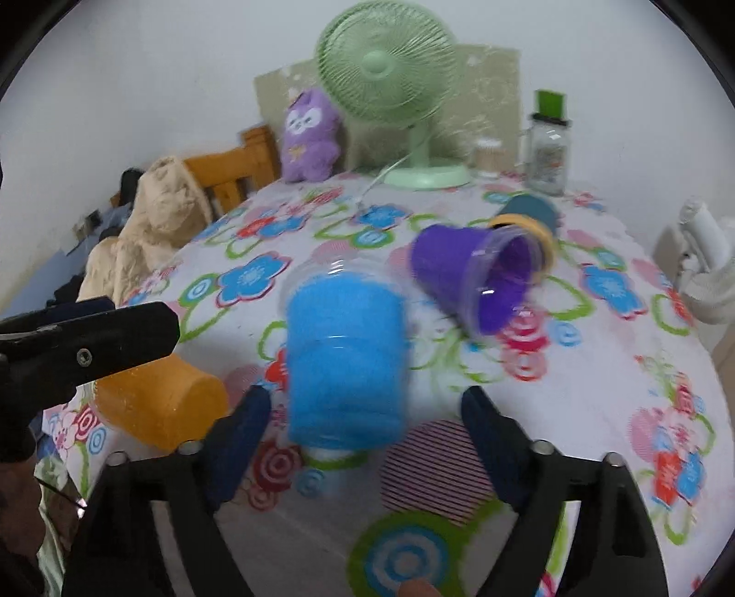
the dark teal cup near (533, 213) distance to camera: 202 mm
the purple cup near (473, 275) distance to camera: 140 mm
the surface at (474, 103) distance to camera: 417 mm
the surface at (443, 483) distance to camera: 116 mm
